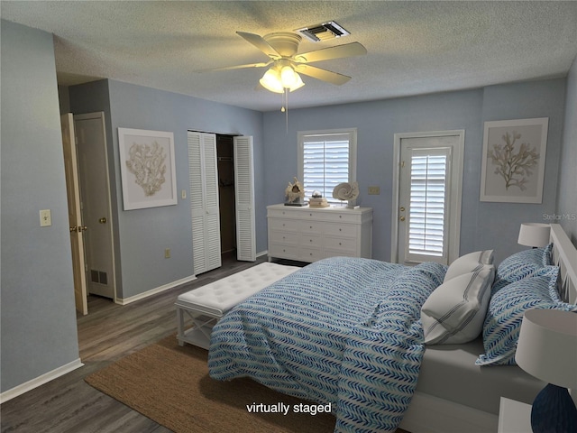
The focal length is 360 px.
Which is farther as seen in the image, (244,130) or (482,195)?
(244,130)

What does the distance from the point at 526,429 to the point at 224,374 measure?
1.70 meters

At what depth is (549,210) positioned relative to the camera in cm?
396

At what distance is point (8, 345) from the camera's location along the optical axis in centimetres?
234

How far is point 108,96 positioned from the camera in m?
3.73

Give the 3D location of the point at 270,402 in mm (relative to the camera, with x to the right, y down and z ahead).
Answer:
(-114, 1202, 2320)

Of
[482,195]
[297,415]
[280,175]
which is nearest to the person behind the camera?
[297,415]

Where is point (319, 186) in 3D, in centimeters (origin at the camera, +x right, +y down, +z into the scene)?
(49, -47, 564)

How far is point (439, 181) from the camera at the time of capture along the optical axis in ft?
15.4

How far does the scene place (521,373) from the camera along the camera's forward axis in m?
1.66

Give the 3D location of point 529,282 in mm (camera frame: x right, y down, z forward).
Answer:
(1288, 354, 1919)

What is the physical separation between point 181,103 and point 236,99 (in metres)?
0.75

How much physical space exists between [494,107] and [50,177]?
442 cm

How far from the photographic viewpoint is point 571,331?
1.12 m

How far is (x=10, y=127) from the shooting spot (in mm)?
2279

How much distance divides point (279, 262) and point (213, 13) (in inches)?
162

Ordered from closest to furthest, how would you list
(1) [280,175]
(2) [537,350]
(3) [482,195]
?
(2) [537,350] → (3) [482,195] → (1) [280,175]

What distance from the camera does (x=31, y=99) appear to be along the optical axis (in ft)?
7.85

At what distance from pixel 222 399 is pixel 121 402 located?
0.65 m

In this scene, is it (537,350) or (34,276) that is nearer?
(537,350)

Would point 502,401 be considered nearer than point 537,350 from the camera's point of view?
No

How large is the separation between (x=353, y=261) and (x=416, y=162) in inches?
87.9

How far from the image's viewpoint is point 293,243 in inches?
213
